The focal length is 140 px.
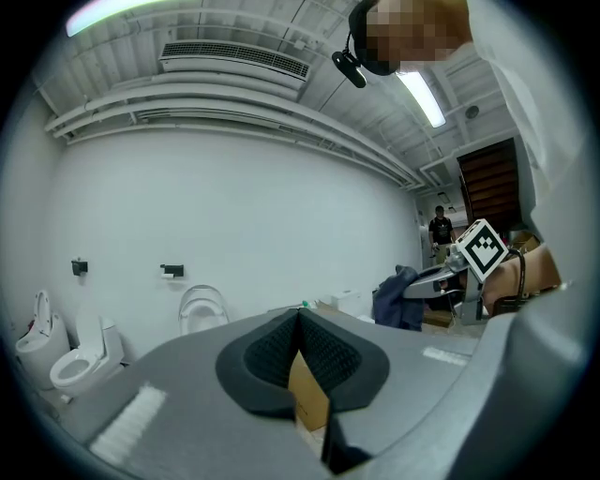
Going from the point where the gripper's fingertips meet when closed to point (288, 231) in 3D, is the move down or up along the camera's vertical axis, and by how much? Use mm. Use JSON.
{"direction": "up", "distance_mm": 136}

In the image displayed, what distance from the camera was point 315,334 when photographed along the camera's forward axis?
0.277 ft

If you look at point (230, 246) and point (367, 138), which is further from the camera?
point (367, 138)

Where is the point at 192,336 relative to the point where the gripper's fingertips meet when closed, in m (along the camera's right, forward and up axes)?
(-0.069, -0.049, -0.003)

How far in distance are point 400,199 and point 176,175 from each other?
371.9cm

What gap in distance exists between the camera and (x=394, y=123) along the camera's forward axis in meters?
1.44

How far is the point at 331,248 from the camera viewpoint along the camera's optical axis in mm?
1625

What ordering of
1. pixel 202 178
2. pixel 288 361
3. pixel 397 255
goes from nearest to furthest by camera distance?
pixel 288 361 < pixel 202 178 < pixel 397 255

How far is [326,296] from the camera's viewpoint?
1.49 meters

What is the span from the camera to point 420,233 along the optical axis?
9.852ft

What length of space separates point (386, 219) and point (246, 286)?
2.40 meters

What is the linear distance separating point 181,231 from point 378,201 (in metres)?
2.69

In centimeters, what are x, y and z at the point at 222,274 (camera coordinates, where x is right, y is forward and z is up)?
(-65.3, 110.7, -29.8)

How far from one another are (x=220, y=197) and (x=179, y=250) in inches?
23.02

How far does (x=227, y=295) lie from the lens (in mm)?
1100

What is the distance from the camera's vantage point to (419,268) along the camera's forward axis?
282.3 centimetres

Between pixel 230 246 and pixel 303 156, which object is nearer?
pixel 230 246

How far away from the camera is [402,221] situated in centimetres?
255.4

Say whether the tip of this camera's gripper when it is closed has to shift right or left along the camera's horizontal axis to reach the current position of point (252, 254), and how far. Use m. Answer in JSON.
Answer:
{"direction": "left", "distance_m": 0.428}

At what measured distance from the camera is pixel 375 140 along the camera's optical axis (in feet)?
6.00

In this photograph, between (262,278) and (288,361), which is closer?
(288,361)

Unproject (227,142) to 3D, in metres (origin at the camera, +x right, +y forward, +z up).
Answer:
(-0.747, 1.214, 1.004)

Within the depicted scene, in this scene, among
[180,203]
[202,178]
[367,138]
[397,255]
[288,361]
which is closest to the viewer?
[288,361]

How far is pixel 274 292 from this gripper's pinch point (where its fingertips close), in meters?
1.28

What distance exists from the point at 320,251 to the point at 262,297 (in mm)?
770

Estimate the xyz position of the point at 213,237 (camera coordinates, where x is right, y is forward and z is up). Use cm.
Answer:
(-73.4, 110.4, 1.4)

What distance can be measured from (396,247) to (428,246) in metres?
1.95
